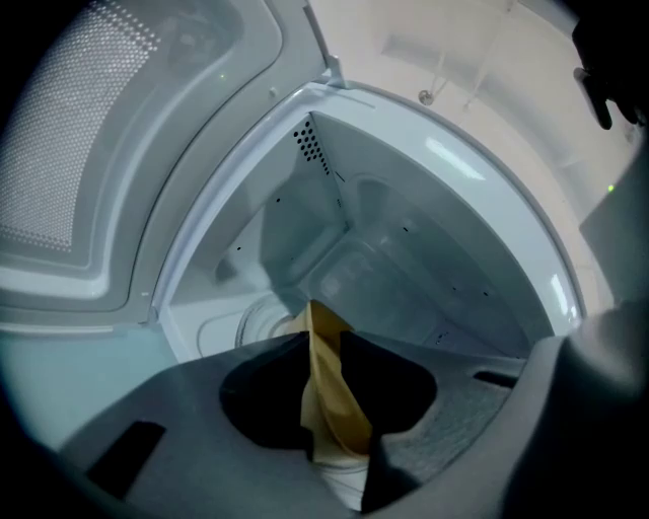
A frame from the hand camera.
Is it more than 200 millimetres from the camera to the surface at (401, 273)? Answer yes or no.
yes

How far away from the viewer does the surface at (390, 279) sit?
around 285 millimetres

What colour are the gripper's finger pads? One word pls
Black

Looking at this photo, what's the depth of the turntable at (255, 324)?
around 150 millimetres

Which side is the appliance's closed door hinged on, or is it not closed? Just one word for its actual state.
Open

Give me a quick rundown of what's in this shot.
The gripper is in front of what looks like an open microwave, with its door swung out to the left. A tan, folded-looking item sits between the fingers, near the opening. The inside of the appliance otherwise looks mostly empty, with a round glass plate partly visible at the bottom.

